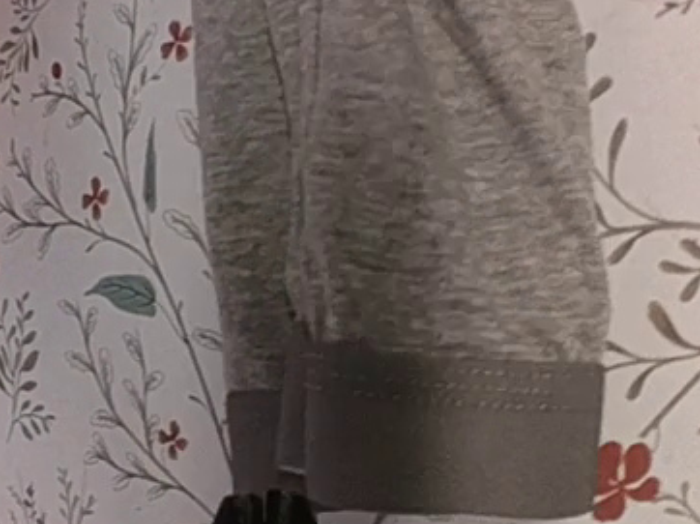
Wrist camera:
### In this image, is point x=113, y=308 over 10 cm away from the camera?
yes

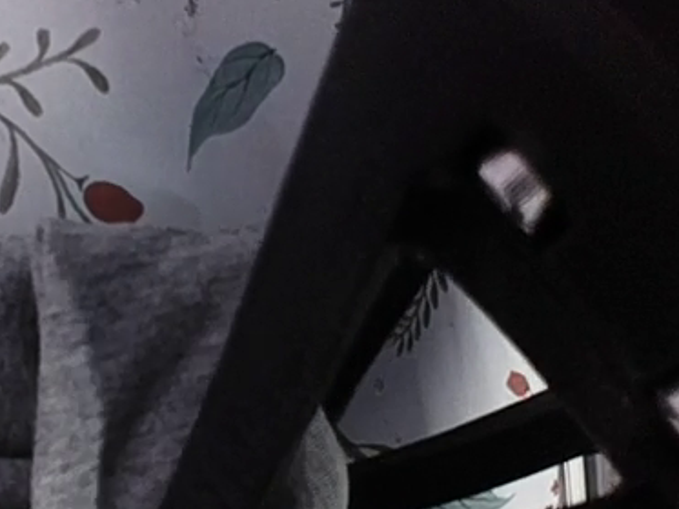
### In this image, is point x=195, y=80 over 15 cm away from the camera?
no

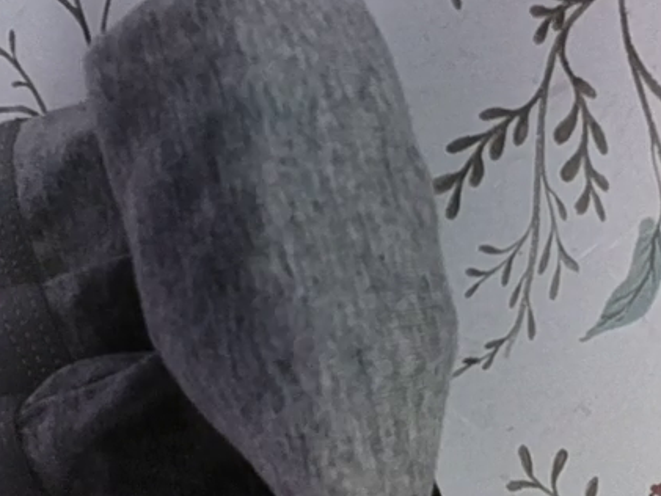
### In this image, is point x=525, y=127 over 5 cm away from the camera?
yes

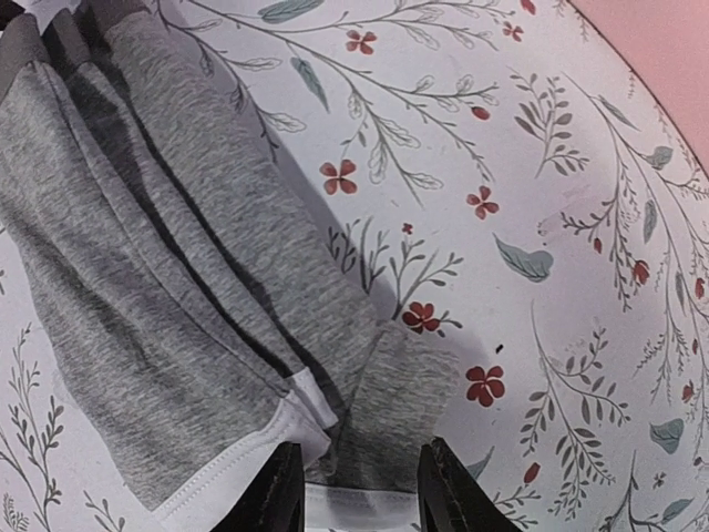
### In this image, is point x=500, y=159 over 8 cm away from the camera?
yes

